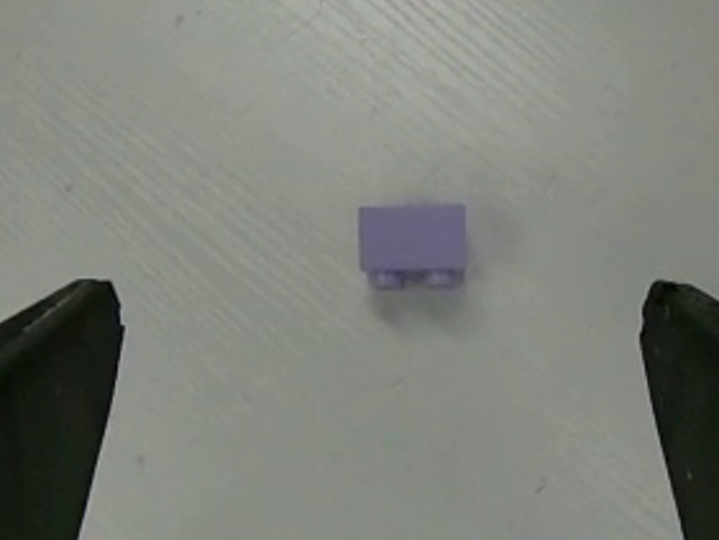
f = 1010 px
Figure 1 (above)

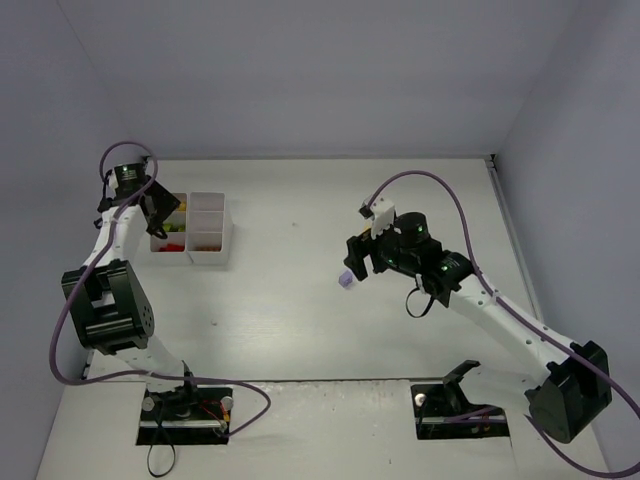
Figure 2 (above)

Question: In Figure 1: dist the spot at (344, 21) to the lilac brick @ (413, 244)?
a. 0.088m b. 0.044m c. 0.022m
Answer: a

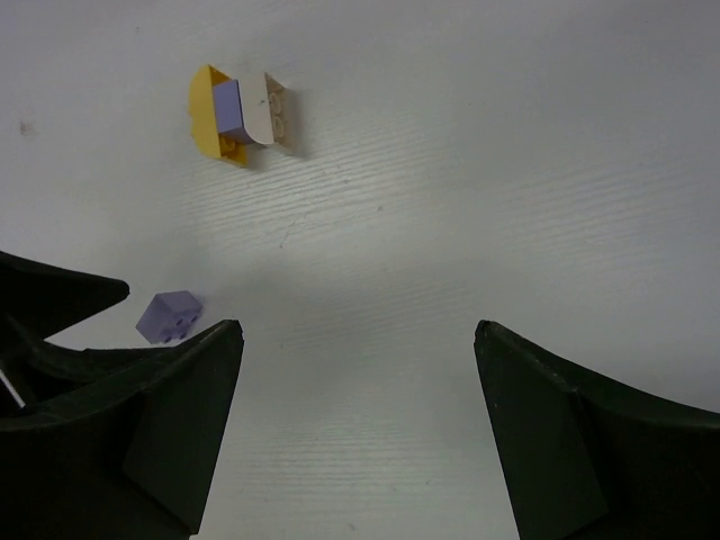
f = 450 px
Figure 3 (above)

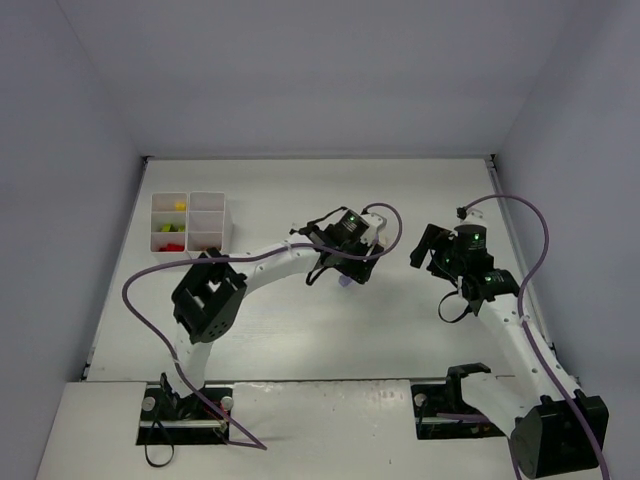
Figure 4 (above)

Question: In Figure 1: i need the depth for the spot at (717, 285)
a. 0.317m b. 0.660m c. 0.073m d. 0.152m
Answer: a

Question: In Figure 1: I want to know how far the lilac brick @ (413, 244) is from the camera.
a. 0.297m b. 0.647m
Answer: a

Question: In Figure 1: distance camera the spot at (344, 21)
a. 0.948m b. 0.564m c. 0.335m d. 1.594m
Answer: c

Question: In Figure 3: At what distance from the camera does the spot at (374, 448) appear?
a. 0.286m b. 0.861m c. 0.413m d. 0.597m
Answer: a

